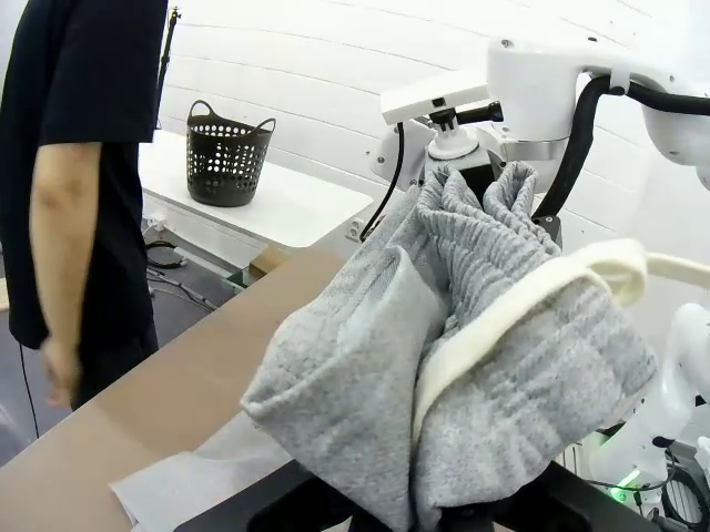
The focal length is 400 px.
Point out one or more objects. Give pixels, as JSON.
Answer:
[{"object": "white drawstring", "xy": [523, 305]}, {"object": "grey jersey", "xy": [444, 366]}]

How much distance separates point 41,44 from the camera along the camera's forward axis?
0.300 meters

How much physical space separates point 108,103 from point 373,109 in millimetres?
1494

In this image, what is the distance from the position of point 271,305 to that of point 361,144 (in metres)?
1.256

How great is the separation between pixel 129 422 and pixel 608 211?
5.848ft

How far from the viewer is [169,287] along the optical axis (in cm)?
200.7

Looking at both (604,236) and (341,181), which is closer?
(604,236)

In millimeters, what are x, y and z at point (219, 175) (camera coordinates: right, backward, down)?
(-330, -929, -235)

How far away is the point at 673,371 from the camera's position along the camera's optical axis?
1.796ft

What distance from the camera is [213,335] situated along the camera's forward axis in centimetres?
56.6

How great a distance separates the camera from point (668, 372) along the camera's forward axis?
559 mm

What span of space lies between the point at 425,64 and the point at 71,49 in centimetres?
153.3

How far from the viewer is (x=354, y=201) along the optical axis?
4.224 feet

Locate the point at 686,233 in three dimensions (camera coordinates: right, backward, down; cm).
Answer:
(147.3, -133.4, -16.8)

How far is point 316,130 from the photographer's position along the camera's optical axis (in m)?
1.787

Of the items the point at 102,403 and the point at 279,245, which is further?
the point at 279,245

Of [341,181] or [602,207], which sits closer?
[602,207]

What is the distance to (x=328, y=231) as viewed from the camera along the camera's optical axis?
1.027 meters
